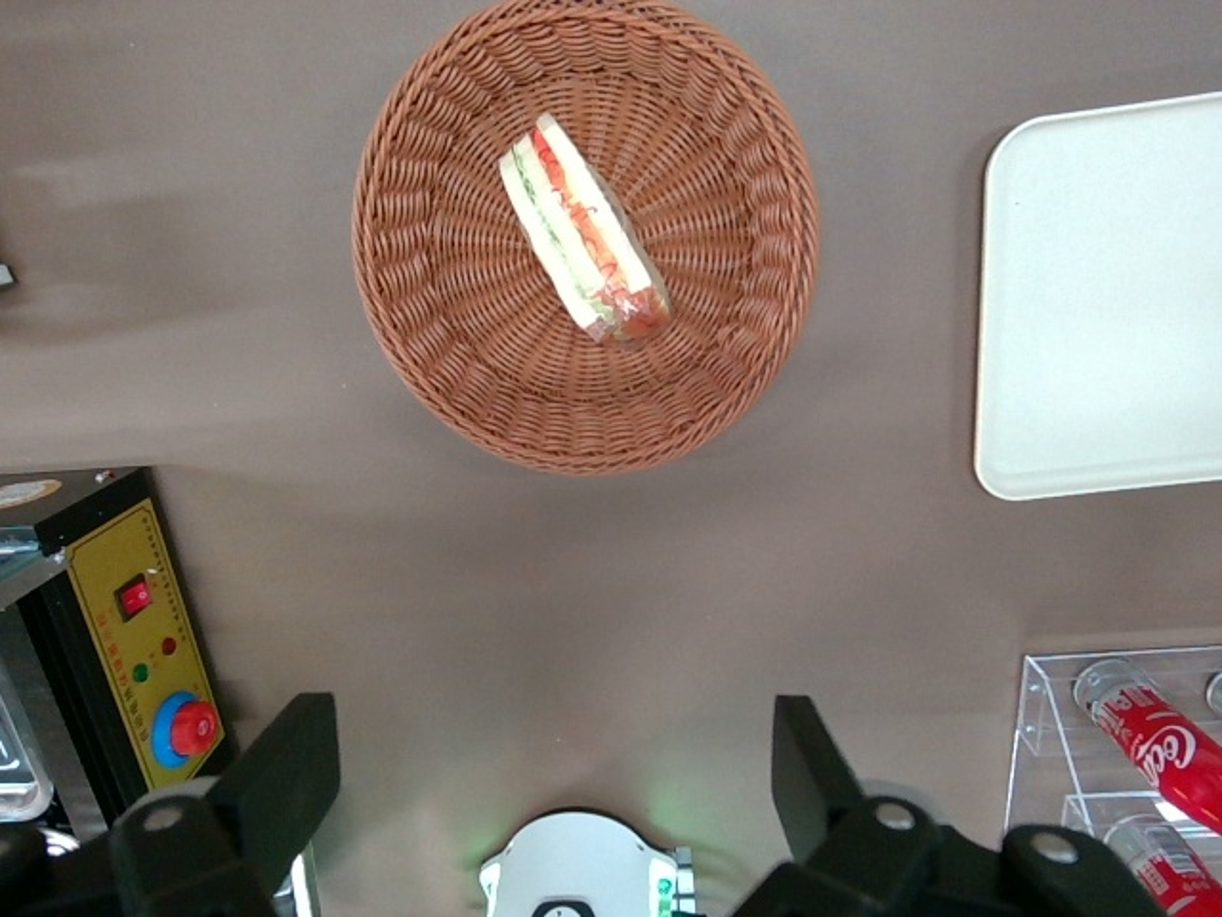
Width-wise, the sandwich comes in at 0.054 m.
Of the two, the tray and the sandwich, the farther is the tray.
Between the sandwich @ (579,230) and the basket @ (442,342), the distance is 0.150 m.
